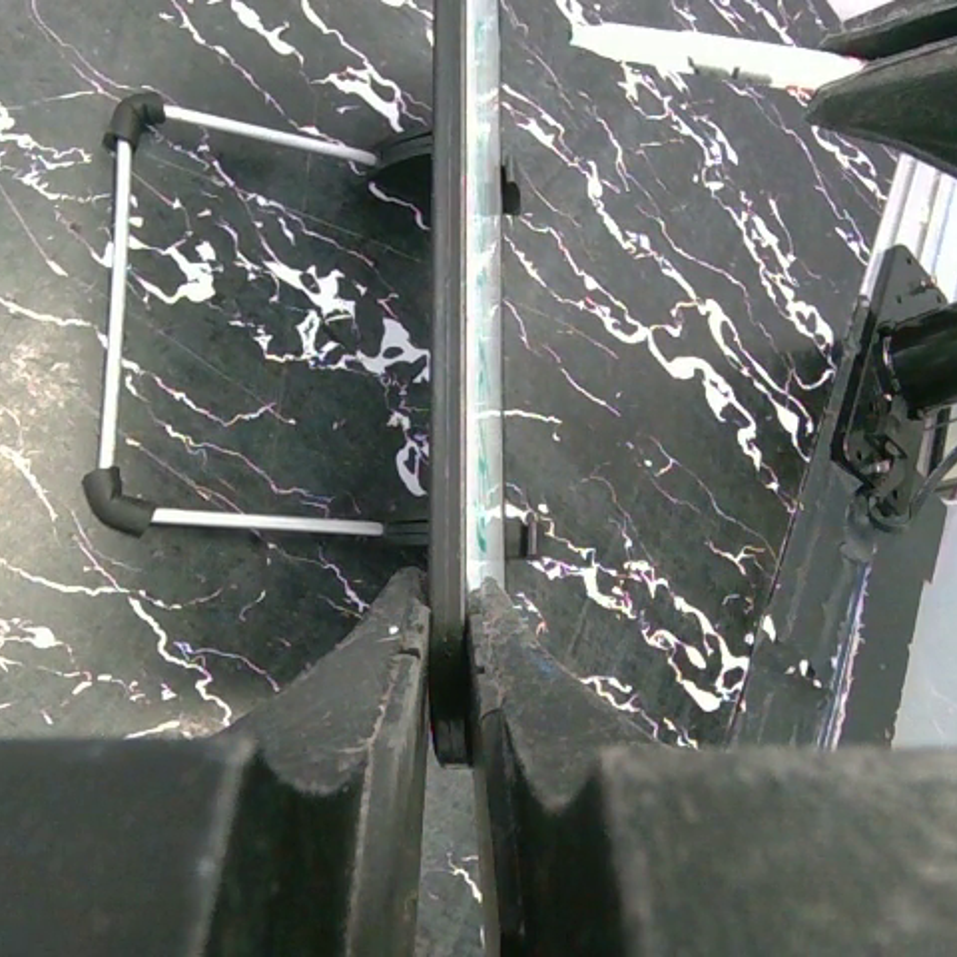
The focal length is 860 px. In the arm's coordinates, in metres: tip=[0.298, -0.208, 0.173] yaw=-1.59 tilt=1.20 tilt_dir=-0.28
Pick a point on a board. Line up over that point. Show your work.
Board: at (467, 302)
Going straight down, the gripper lands at: (176, 641)
Gap right in the image ≈ -0.011 m, ignoring height (the point only appears right of the landing spot because of the viewpoint)
Gap up in the image ≈ 0.042 m
Image right, in the arm's axes = (cos(yaw), sin(yaw)) = (cos(-1.59), sin(-1.59)) = (-0.019, -1.000)
Image up, in the arm's axes = (-sin(yaw), cos(yaw)) = (1.000, -0.019)
Move = gap right × image right + gap up × image up = -0.011 × (-0.019, -1.000) + 0.042 × (1.000, -0.019) = (0.042, 0.010) m
New position = tip + move = (0.298, -0.208) + (0.042, 0.010) = (0.340, -0.198) m
Distance to move = √(0.042² + 0.010²) = 0.043 m
Already lined up (within 0.02 m)? 0.043 ≥ 0.02, so no
